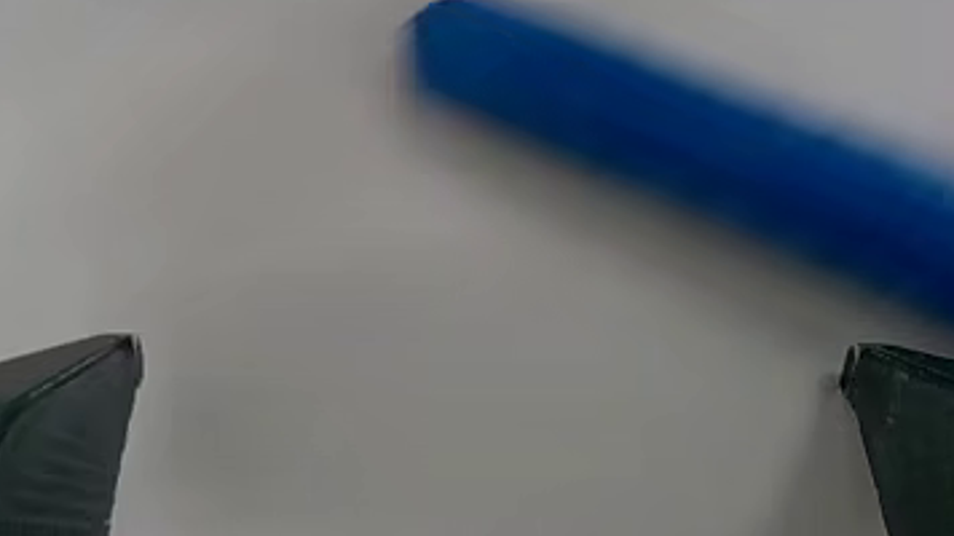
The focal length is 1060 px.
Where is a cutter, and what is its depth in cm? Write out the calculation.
Position in the image: (832, 213)
Edge pixels: (836, 270), (887, 146)
Size in pixels = √((887 - 836)² + (270 - 146)²) = 134 px
Actual size ≈ 1.3 cm
Distance = focal length × actual size / size in pixels = 1060 × 1.3 / 134 = 10.3 cm
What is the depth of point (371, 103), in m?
0.11
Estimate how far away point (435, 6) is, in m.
0.11
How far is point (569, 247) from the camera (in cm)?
10.8
